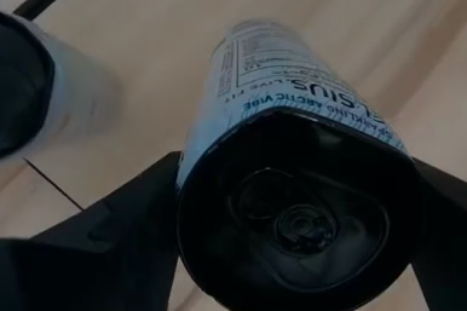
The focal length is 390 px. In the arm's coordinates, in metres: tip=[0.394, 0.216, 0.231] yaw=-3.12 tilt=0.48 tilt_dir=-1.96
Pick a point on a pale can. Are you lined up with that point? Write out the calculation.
Pale can: pixel (290, 116)
Spot straight below the gripper: (300, 176)
Offset right in the picture ~ -0.011 m
Offset up in the picture ~ 0.014 m
Picture right, in the arm's axes = (cos(yaw), sin(yaw)) = (cos(-3.12), sin(-3.12)) = (-1.000, -0.022)
Picture up, in the arm's axes = (-sin(yaw), cos(yaw)) = (0.022, -1.000)
Move = offset right * picture right + offset up * picture up = -0.011 * (-1.000, -0.022) + 0.014 * (0.022, -1.000) = (0.011, -0.014) m
Goal = tip + move = (0.394, 0.216) + (0.011, -0.014) = (0.405, 0.202) m
Distance to move = sqrt(0.011**2 + (-0.014)**2) = 0.018 m
Lined up (within 0.02 m)? 0.018 < 0.02, so yes
